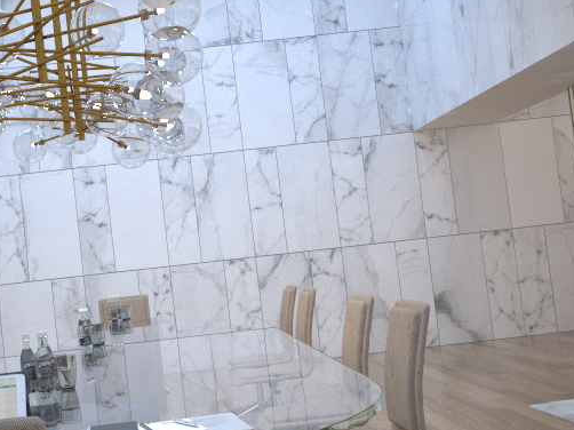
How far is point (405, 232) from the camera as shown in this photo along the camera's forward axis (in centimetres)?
1199

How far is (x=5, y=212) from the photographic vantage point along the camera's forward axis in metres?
11.5

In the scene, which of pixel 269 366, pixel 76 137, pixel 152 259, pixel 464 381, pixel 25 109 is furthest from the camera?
pixel 152 259

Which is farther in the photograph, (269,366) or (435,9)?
(435,9)

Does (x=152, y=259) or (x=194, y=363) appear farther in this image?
(x=152, y=259)

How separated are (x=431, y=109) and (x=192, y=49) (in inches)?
265

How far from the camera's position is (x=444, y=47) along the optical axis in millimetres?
10482

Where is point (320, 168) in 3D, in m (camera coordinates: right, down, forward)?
(0.38, -0.54, 11.91)

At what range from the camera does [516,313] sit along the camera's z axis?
12.1 meters

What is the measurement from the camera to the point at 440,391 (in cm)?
836

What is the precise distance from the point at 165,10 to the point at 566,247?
28.7 feet

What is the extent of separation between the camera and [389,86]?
12060mm

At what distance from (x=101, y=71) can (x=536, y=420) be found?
22.6ft

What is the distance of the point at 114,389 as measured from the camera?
340 centimetres

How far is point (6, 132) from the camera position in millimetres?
11510

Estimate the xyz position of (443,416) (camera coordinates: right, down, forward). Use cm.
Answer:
(107, 139, 717)

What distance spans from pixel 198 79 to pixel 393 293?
3.36 m

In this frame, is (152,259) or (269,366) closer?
(269,366)

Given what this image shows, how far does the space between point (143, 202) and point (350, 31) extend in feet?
10.4

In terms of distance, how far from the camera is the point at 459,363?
10.1m

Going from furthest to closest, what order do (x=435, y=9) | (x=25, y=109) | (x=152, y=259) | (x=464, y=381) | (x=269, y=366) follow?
(x=152, y=259), (x=435, y=9), (x=464, y=381), (x=25, y=109), (x=269, y=366)

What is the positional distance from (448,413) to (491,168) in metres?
5.37

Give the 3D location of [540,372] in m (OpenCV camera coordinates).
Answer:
(2.14, 1.34, 8.95)
